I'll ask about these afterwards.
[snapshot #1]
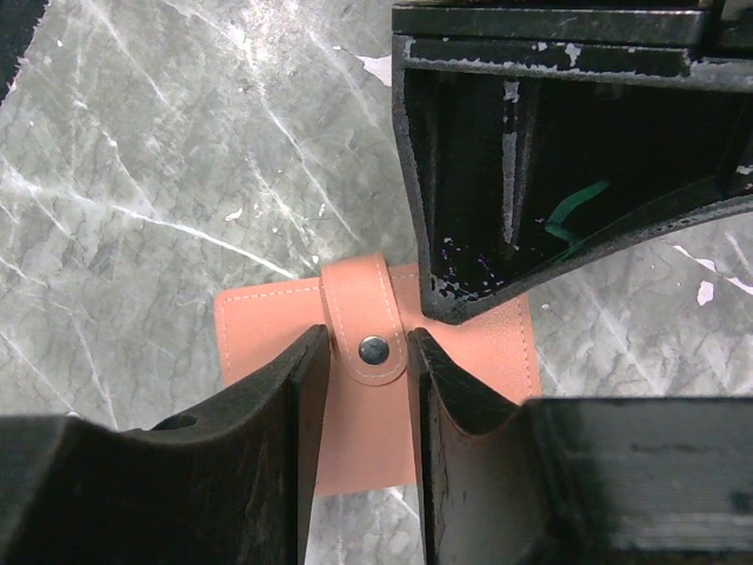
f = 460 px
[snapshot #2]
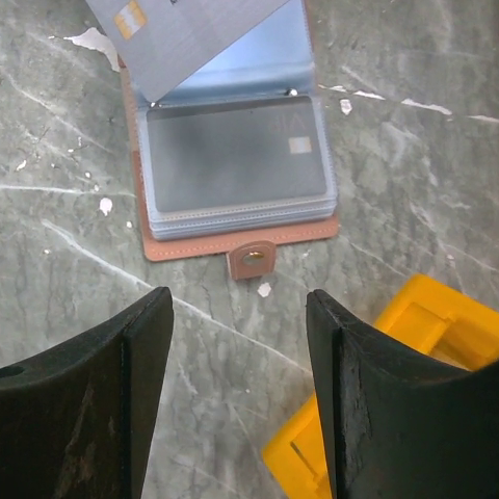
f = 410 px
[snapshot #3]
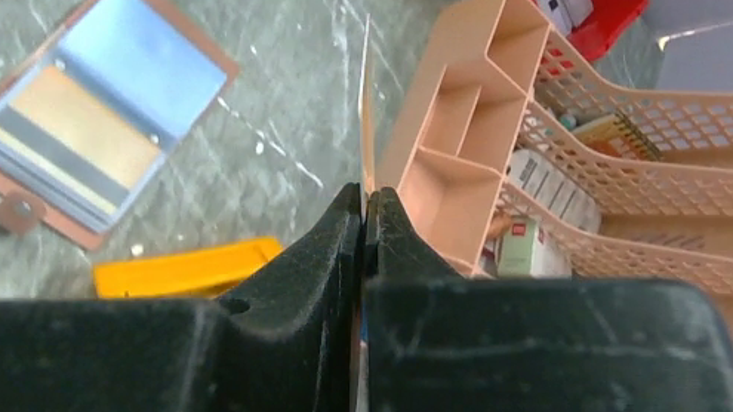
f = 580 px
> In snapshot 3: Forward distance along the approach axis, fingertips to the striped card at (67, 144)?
131 mm.
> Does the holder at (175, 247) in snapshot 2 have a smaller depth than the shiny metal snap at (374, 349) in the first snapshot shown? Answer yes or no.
No.
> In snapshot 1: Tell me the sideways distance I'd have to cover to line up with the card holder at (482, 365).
Right by 35 mm.
